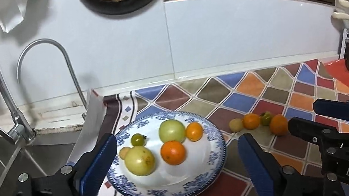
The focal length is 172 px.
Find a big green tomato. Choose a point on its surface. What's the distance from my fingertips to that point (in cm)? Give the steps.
Where the fingertips would meet: pixel (176, 133), depth ~ 13.1 cm
Big green tomato: pixel (171, 131), depth ~ 29.1 cm
Forward = object depth - fingertip depth = 29.1 - 13.1 = 16.0 cm
Right of the fingertips ~ -0.9 cm
Down from the fingertips ~ 3.9 cm
Total distance = sqrt(forward**2 + right**2 + down**2) = sqrt(16.0**2 + (-0.9)**2 + 3.9**2) = 16.5 cm
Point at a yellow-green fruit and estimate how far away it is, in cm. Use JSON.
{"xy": [140, 161], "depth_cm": 23.8}
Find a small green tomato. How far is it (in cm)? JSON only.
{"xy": [138, 140], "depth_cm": 30.7}
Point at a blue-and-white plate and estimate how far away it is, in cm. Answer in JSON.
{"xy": [207, 178], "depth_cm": 22.8}
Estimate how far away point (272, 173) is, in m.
0.067
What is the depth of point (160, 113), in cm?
39.0
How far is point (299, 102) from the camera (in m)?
0.358
